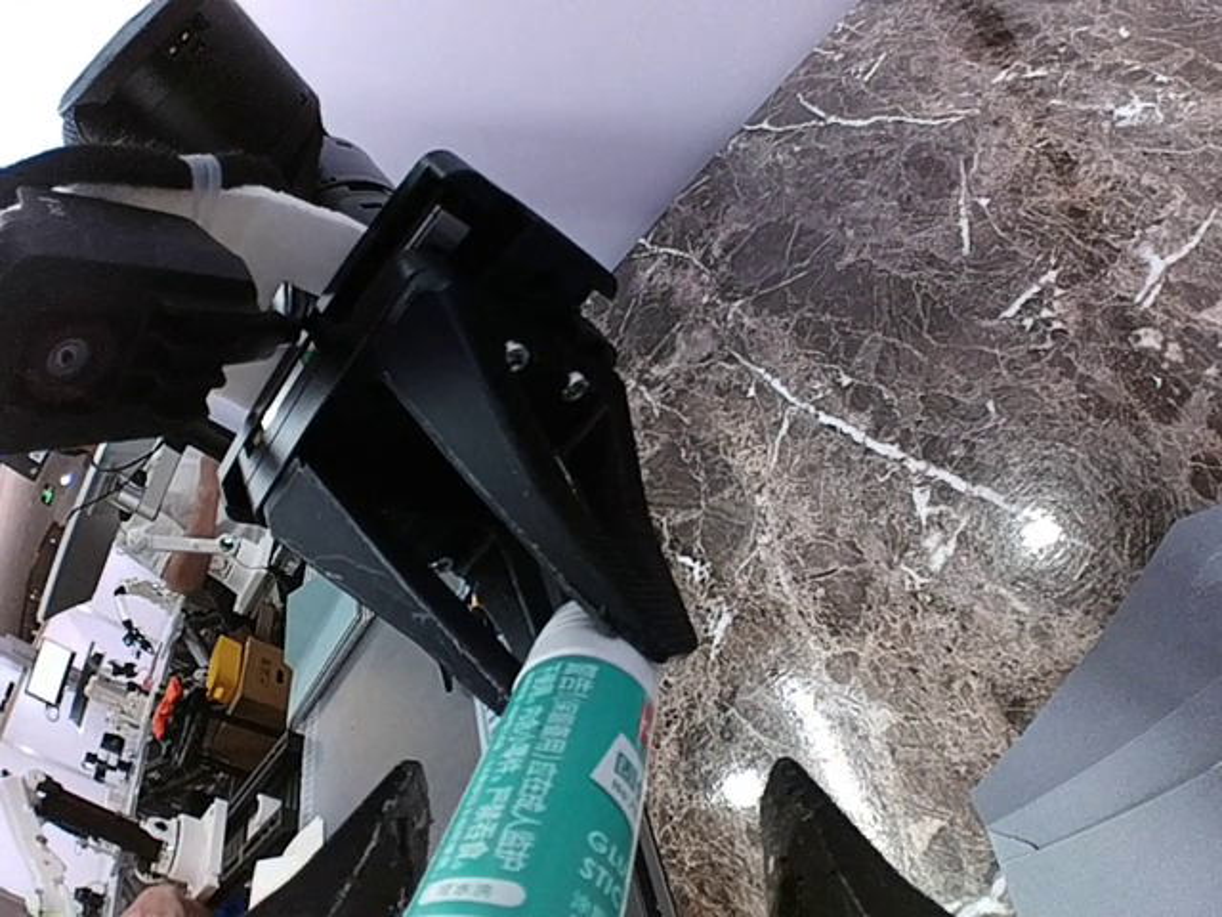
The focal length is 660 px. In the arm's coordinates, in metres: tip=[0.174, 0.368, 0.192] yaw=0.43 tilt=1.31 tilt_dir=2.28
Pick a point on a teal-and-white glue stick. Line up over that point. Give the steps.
Teal-and-white glue stick: pixel (541, 839)
Spot straight below the gripper: (958, 838)
Offset right in the picture ≈ 0.019 m (measured parallel to the ground, though from here the point appears left of the landing spot)
Offset up in the picture ≈ -0.013 m
Picture right, in the arm's axes = (cos(yaw), sin(yaw)) = (cos(0.43), sin(0.43)) = (0.909, 0.417)
Picture up, in the arm's axes = (-sin(yaw), cos(yaw)) = (-0.417, 0.909)
Move = offset right × picture right + offset up × picture up = 0.019 × (0.909, 0.417) + (-0.013) × (-0.417, 0.909) = (0.023, -0.004) m
Goal = tip + move = (0.174, 0.368) + (0.023, -0.004) = (0.197, 0.364) m
Distance to move = √(0.023² + (-0.004)²) = 0.023 m
Lined up before the move (within 0.02 m)? 0.023 ≥ 0.02, so no
